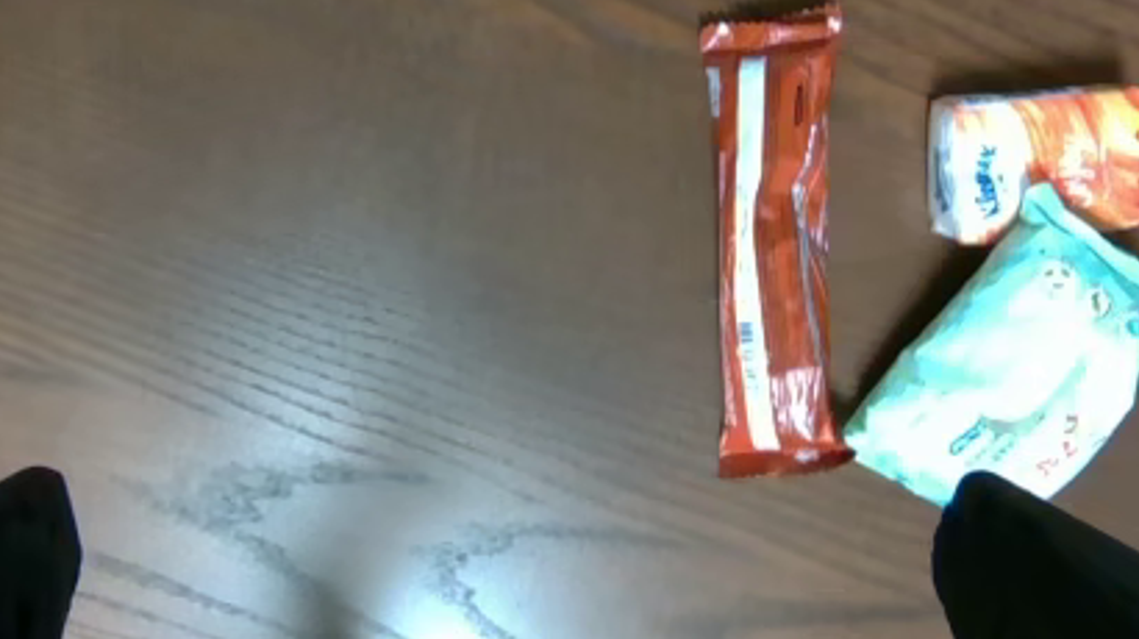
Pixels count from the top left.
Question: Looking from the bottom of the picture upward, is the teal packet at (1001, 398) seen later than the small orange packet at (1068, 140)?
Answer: no

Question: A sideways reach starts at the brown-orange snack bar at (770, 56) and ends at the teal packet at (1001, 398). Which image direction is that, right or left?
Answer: right

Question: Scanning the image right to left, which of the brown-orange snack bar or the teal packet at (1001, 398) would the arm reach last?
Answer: the brown-orange snack bar

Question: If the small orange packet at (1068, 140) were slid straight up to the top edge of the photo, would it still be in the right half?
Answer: yes

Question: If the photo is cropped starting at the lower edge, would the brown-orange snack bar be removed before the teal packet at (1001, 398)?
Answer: no

